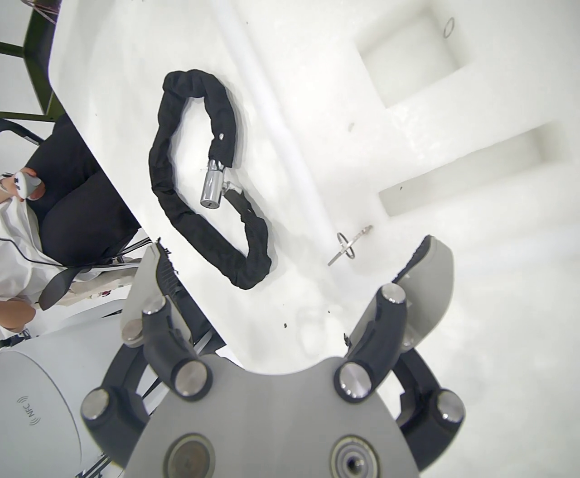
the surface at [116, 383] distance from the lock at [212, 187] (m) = 0.165
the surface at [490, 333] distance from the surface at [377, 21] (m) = 0.246
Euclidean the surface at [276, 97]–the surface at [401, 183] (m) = 0.112
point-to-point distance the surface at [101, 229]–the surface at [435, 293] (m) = 0.713
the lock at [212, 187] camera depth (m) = 0.205
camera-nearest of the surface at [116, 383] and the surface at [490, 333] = surface at [116, 383]
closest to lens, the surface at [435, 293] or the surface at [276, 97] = surface at [435, 293]
